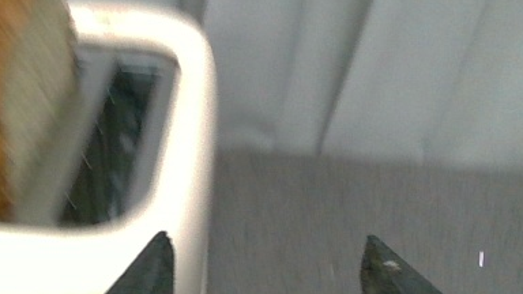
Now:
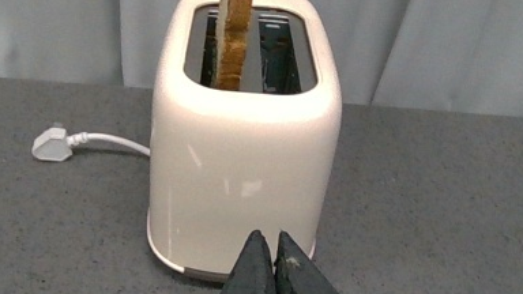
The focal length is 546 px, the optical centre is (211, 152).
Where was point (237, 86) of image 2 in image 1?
[8, 214]
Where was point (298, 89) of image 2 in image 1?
[123, 206]
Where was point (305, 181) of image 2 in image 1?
out of view
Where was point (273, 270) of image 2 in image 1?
on the gripper
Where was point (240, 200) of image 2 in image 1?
out of view
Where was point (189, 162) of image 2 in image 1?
out of view
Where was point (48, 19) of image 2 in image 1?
out of view
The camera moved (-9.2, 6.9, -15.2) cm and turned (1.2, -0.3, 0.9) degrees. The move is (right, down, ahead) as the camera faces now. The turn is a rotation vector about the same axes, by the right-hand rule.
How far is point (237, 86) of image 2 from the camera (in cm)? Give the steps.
Same point in image 1: (8, 214)
Lens distortion: small
With the camera's turn undone = (8, 214) rotated by (-1.2, 0.3, -0.9) degrees = (12, 229)
Shift in x = 12 - 237 = -225 px
Pixels from centre = 12 - 211 = -199 px
Depth = (focal length * move right - pixels from centre * move ahead) / shift = (546 * (-9.2) - (-199) * (-15.2)) / (-225) = (-5023.2 - 3024.8) / (-225) = -8048 / (-225) = 35.8 cm
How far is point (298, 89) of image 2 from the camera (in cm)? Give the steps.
Same point in image 1: (123, 206)
Lens distortion: small
With the camera's turn undone = (123, 206) rotated by (-1.2, 0.3, -0.9) degrees = (127, 219)
Shift in x = 127 - 298 = -171 px
Pixels from centre = 127 - 211 = -84 px
Depth = (focal length * move right - pixels from centre * move ahead) / shift = (546 * (-9.2) - (-84) * (-15.2)) / (-171) = (-5023.2 - 1276.8) / (-171) = -6300 / (-171) = 36.8 cm
